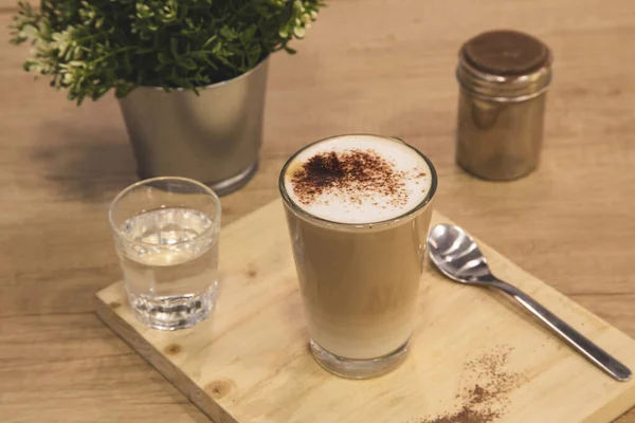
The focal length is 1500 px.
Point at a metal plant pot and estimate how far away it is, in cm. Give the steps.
Pixel: (199, 130)
Opposite edges: (130, 138), (261, 124)
Span in the image = √((261 - 130)² + (138 - 124)²) = 132 px
Physical span ≈ 8.6 cm
Depth = focal length × physical span / span in the image = 1500 × 8.6 / 132 = 97.7 cm
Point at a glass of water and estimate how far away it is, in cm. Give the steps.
Pixel: (168, 250)
Opposite edges: (161, 178), (175, 329)
Span in the image = √((175 - 161)² + (329 - 178)²) = 152 px
Physical span ≈ 9.0 cm
Depth = focal length × physical span / span in the image = 1500 × 9.0 / 152 = 88.8 cm
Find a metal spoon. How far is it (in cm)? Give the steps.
Pixel: (478, 273)
Opposite edges: (430, 235), (629, 379)
Span in the image = √((629 - 430)² + (379 - 235)²) = 246 px
Physical span ≈ 14.9 cm
Depth = focal length × physical span / span in the image = 1500 × 14.9 / 246 = 90.9 cm
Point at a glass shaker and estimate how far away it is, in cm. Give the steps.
Pixel: (502, 104)
Opposite edges: (495, 179), (508, 31)
Span in the image = √((508 - 495)² + (179 - 31)²) = 149 px
Physical span ≈ 9.8 cm
Depth = focal length × physical span / span in the image = 1500 × 9.8 / 149 = 98.7 cm
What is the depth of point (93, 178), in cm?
102.8
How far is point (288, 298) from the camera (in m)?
0.899
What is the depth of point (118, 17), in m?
0.927
